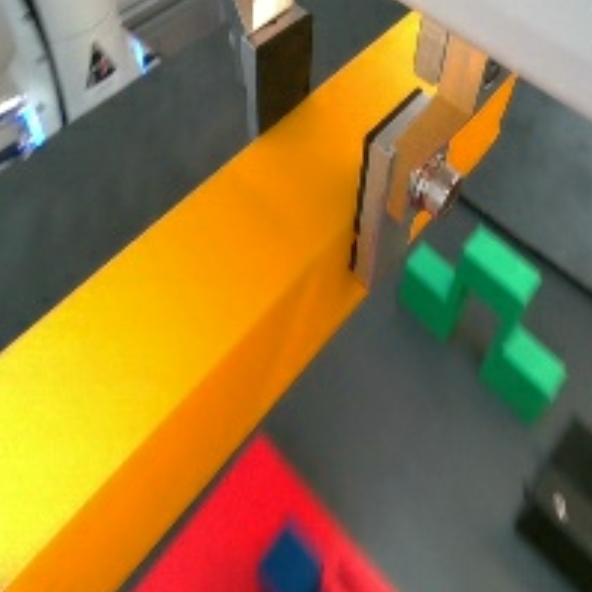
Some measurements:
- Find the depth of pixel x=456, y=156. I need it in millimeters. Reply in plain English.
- Close to 194 mm.
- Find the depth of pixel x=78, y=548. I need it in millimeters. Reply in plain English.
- Close to 107 mm.
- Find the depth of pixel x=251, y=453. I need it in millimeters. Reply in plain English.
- Close to 362 mm.
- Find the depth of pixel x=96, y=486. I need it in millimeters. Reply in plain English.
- Close to 103 mm.
